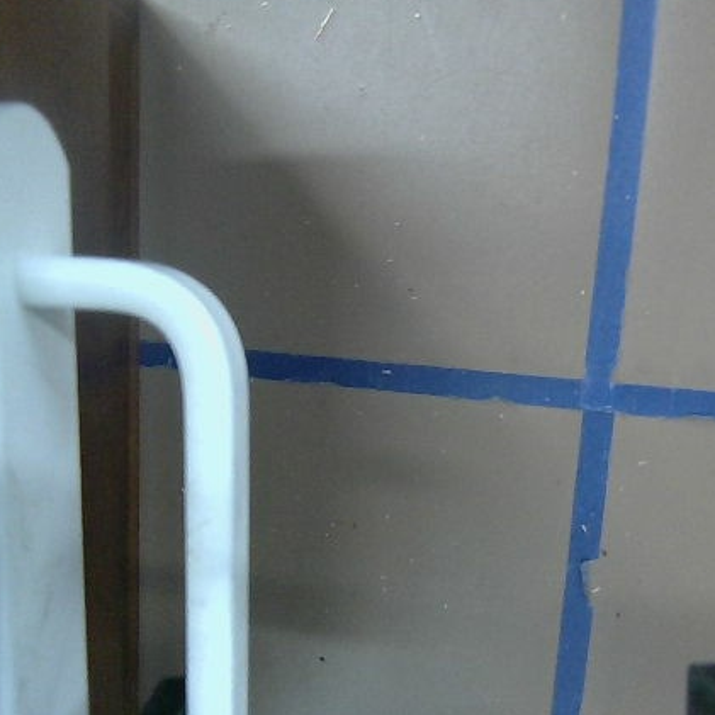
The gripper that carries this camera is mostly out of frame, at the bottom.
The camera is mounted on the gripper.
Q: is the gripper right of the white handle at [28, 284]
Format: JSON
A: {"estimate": true}
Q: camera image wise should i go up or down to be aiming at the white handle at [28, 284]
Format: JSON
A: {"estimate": "up"}
